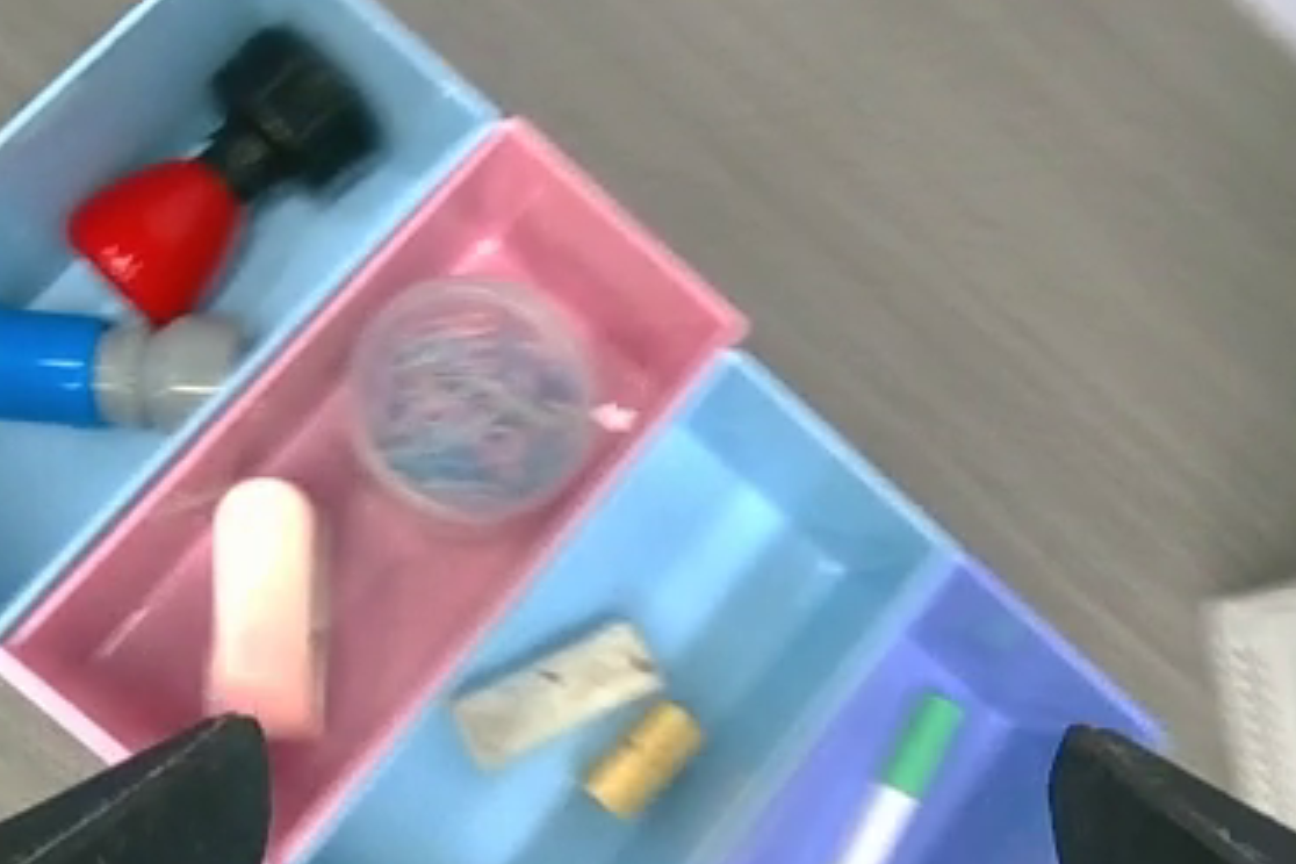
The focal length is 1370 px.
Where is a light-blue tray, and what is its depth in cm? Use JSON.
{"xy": [743, 538], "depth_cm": 39.0}
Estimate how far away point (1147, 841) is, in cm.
12.2
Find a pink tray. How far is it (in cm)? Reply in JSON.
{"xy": [587, 273], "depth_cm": 35.5}
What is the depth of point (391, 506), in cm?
37.0
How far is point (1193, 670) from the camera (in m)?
0.428
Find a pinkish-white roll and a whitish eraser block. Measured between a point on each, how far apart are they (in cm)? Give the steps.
Pinkish-white roll: at (266, 607), depth ≈ 32.2 cm
Whitish eraser block: at (555, 691), depth ≈ 36.2 cm
Offset across the image ≈ 6.9 cm
Depth offset = 36.2 - 32.2 = 4.0 cm
Total distance = sqrt(offset across the image^2 + depth offset^2) = sqrt(6.9^2 + 4.0^2) = 8.0 cm
